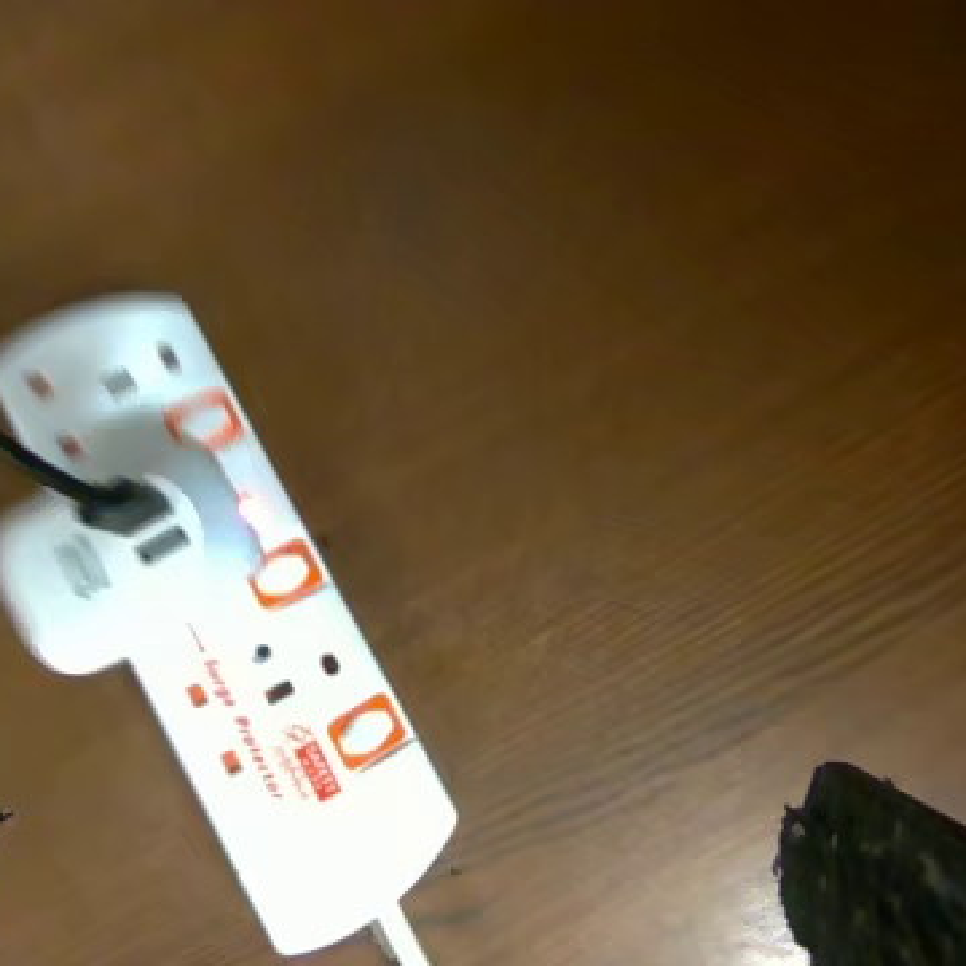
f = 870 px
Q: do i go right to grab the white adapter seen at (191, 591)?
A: no
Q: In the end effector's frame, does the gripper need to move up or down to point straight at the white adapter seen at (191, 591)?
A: It's down in the gripper's frame.
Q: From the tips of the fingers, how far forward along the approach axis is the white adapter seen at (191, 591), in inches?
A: About 5.3 in, forward only.
